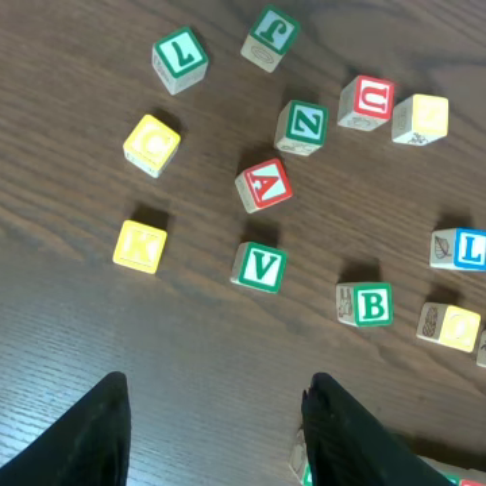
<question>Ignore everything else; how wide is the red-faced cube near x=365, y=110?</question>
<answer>About 1.6 inches, judging by the image.</answer>
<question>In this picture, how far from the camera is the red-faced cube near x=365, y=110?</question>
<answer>I'd say 12.9 inches.</answer>
